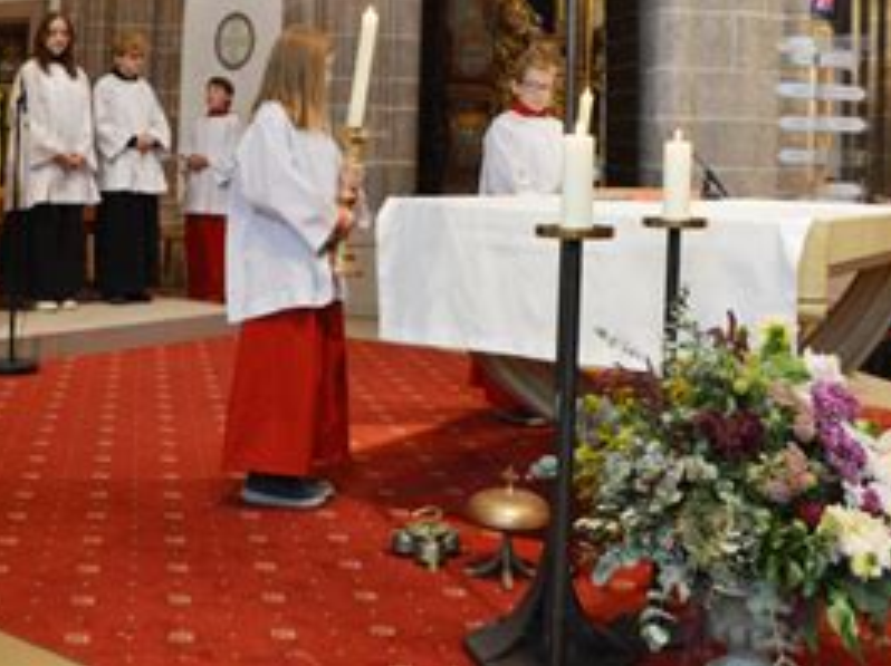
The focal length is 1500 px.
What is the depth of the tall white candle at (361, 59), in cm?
421.9
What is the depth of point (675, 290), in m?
3.249
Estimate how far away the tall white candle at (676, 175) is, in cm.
316.2
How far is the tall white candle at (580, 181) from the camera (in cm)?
268.4
